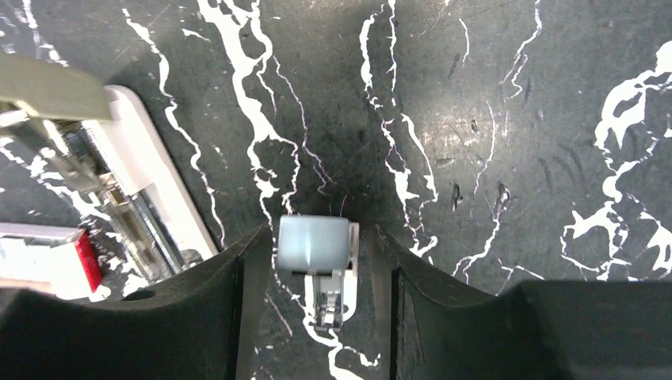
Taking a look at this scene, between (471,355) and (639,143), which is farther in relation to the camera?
(639,143)

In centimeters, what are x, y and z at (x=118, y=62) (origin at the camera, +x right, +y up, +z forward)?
(-9.5, 5.7, 14.8)

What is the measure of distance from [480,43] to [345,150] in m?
0.069

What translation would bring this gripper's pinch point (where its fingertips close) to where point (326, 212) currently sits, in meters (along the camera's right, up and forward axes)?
(0.003, 0.008, 0.021)

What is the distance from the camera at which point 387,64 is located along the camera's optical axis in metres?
0.138

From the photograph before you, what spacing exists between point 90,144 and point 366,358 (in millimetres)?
185

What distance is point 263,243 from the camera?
5.26 inches

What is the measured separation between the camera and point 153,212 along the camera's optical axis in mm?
153

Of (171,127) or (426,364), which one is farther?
(171,127)

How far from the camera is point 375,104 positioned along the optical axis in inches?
5.72

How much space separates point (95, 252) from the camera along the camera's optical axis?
0.196 metres

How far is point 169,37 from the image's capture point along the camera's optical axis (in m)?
0.141

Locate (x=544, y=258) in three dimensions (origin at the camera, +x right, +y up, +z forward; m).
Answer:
(0.103, -0.032, 0.170)

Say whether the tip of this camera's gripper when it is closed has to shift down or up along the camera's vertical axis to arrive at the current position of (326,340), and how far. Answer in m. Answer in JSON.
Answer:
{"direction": "down", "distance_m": 0.072}

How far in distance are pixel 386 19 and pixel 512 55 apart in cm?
5.1

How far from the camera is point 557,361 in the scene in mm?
31

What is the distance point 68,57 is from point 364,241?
15.9cm

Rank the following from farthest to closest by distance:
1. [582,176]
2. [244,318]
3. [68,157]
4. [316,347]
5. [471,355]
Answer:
1. [316,347]
2. [582,176]
3. [68,157]
4. [244,318]
5. [471,355]

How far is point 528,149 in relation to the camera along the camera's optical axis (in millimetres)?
147

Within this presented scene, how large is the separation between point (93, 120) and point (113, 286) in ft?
0.403

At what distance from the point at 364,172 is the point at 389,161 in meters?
0.013

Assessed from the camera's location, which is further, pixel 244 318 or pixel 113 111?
pixel 113 111

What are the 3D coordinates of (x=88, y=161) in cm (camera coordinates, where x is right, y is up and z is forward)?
(-9.7, 1.3, 13.3)

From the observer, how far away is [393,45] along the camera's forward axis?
135mm

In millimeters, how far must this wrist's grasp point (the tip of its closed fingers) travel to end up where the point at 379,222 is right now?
36

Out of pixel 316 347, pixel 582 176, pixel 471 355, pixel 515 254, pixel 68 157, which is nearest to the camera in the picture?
pixel 471 355

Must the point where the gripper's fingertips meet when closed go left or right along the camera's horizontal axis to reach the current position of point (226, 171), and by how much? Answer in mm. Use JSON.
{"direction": "left", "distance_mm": 45}
